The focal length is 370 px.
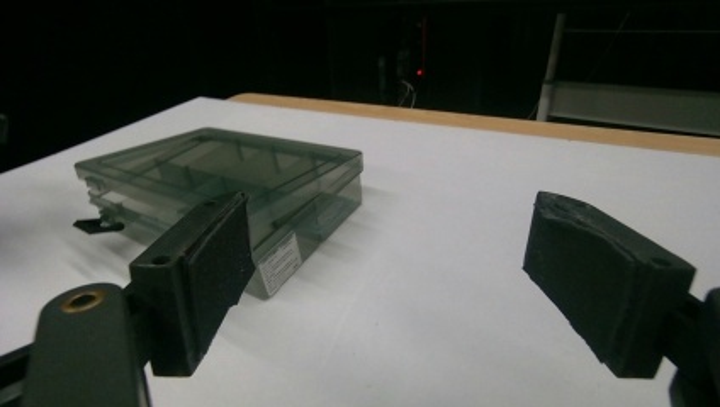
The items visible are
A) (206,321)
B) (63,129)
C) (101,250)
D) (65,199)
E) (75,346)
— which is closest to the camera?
(75,346)

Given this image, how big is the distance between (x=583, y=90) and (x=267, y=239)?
1622 millimetres

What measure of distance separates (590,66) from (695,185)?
1.374 m

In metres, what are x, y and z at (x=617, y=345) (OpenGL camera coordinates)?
(0.051, -0.028, -0.073)

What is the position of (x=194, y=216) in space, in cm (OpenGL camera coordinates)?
(-3.8, -0.3, -8.5)

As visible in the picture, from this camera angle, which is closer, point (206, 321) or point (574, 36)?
point (206, 321)

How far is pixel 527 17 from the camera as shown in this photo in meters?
1.433

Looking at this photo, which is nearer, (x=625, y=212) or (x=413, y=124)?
(x=625, y=212)

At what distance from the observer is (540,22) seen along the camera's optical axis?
141.7cm

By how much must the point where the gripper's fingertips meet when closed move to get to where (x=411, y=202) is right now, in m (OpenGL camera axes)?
(0.036, 0.007, -0.203)

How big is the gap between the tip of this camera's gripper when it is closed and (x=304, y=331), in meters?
0.129

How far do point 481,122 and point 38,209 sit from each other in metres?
0.522

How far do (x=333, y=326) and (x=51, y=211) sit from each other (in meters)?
0.340

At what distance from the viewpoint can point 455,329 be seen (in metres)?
0.205

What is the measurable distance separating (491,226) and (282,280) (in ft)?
0.520

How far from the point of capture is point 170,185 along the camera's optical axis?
0.250 meters

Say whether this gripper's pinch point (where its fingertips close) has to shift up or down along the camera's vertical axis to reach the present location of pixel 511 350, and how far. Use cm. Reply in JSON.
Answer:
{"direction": "down", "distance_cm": 7.0}

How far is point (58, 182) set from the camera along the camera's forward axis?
1.401ft

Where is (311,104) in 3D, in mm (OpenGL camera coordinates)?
(-82, 170, -634)

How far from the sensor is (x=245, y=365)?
0.653ft

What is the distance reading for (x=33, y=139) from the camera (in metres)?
0.789

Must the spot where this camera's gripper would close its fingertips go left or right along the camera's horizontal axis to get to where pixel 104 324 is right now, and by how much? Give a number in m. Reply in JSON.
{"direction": "left", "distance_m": 0.047}

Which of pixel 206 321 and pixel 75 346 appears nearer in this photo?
pixel 75 346

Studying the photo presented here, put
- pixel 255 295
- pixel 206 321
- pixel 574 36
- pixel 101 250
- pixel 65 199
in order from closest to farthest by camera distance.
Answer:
pixel 206 321 → pixel 255 295 → pixel 101 250 → pixel 65 199 → pixel 574 36

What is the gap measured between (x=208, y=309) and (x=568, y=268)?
80 millimetres

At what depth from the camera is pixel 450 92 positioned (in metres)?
1.733

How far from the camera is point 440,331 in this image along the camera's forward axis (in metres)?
0.205
